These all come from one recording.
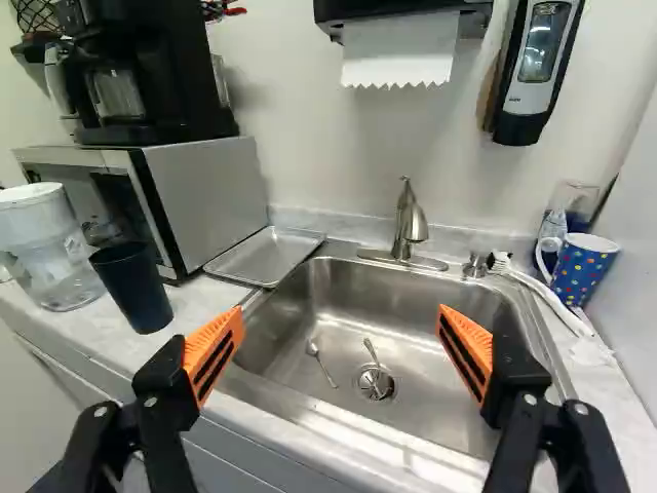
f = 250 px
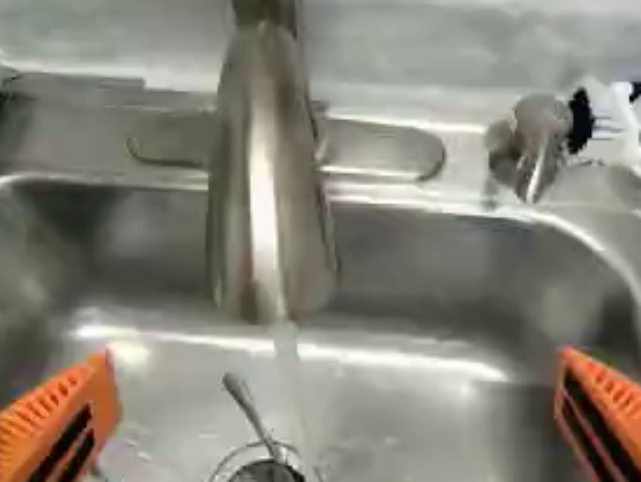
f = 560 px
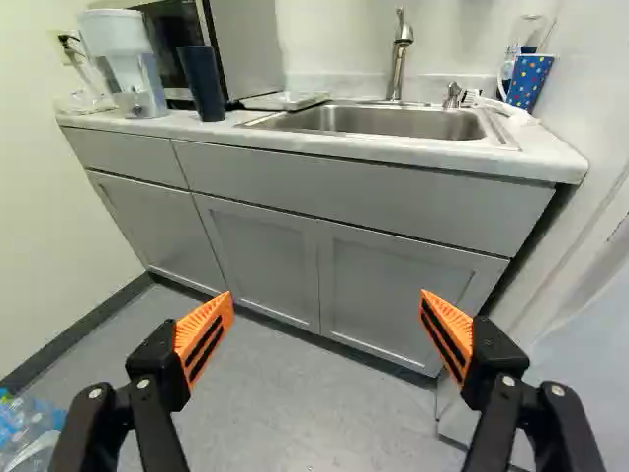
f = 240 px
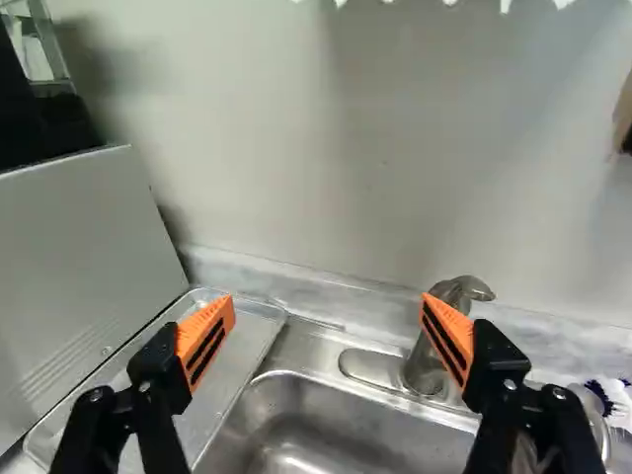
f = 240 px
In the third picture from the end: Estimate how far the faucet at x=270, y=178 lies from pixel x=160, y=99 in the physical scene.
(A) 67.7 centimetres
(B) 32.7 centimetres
B

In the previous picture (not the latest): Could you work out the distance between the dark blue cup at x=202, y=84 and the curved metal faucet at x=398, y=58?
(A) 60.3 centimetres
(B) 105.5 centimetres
A

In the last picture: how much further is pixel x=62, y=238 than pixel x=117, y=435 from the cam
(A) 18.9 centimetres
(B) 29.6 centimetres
A

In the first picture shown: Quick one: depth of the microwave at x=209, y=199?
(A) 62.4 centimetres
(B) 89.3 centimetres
A

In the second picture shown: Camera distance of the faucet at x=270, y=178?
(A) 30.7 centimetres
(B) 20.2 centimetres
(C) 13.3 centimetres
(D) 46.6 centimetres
B

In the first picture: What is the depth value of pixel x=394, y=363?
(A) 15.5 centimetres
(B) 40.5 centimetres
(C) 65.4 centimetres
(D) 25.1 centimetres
C

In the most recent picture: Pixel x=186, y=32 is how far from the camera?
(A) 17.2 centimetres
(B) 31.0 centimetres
B

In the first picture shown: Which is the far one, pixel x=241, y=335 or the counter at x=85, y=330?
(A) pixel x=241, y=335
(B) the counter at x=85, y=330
B

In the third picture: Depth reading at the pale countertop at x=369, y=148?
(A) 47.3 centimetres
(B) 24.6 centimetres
A

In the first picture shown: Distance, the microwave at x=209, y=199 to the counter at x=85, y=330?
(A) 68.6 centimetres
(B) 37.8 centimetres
B

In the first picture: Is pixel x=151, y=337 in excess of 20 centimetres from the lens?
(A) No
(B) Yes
B

